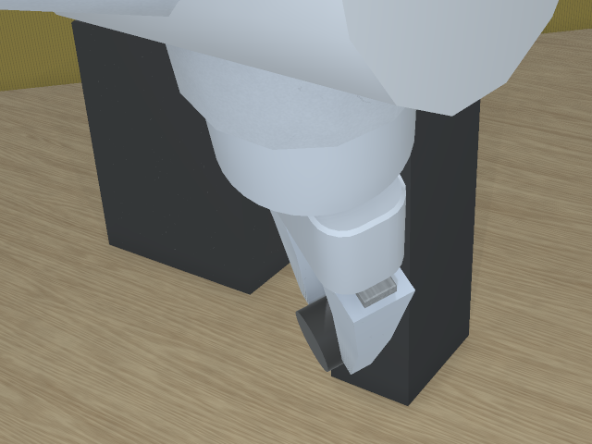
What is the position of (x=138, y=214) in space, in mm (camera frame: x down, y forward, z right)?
(-20, 2376, -393)

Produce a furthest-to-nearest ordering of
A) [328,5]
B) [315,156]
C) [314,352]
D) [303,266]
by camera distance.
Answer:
[314,352] → [303,266] → [315,156] → [328,5]

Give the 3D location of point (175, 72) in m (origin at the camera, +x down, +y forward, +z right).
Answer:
(-0.043, 0.275, -0.035)

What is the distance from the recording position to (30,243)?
253.5 centimetres

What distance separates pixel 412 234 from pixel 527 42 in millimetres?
1480

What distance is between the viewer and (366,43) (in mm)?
182

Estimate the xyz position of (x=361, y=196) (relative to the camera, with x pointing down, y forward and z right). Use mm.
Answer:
(-8, 310, 21)

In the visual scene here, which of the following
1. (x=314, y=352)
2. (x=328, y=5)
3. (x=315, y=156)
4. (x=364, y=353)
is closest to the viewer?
(x=328, y=5)

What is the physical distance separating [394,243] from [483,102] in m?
2.966

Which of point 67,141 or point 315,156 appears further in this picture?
point 67,141

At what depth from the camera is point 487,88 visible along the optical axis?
0.735 feet

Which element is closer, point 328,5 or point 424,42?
point 328,5

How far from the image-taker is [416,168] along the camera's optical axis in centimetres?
165.2

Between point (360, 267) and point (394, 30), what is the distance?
0.157 metres

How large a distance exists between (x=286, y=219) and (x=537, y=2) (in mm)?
153

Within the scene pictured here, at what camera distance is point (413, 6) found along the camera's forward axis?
191 millimetres

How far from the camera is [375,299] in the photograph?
13.96 inches

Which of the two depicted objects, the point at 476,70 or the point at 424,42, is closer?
the point at 424,42

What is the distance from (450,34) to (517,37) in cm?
3.1

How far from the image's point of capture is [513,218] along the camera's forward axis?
252.2cm

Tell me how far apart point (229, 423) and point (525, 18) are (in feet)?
5.647

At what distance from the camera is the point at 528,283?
225.4 cm

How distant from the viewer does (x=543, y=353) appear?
2021 mm
